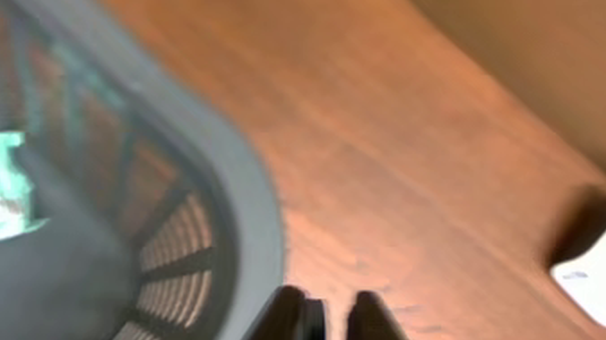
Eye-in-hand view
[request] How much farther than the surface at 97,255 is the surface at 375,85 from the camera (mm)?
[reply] 133
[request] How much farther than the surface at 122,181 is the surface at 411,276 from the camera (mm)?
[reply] 202
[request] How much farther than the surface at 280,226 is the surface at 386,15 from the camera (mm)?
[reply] 375
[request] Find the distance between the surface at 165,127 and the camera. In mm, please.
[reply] 236
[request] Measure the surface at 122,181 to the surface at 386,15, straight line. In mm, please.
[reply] 366
